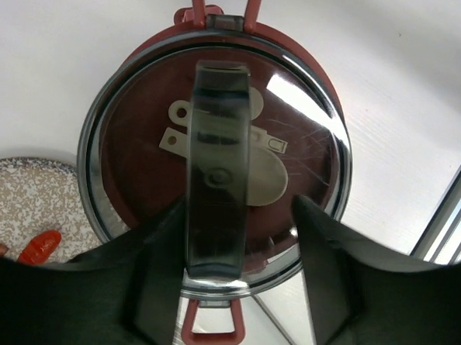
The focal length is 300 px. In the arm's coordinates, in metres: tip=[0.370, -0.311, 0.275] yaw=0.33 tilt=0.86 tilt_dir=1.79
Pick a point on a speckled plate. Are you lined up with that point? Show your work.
Speckled plate: at (40, 201)
Going straight down, the gripper lands at: (245, 200)
Error right in the picture ≈ -0.227 m
Error up in the picture ≈ -0.036 m
Picture right, in the arm's axes = (cos(yaw), sin(yaw)) = (cos(0.33), sin(0.33)) = (0.946, 0.324)
Picture up, in the arm's axes = (-sin(yaw), cos(yaw)) = (-0.324, 0.946)
Move = error right × picture right + error up × picture up = -0.227 × (0.946, 0.324) + (-0.036) × (-0.324, 0.946) = (-0.203, -0.108) m
Target = tip + move = (0.370, -0.311) + (-0.203, -0.108) = (0.167, -0.419) m
Length of the move = √((-0.203)² + (-0.108)²) = 0.230 m
Lined up (within 0.02 m)? 0.230 ≥ 0.02, so no
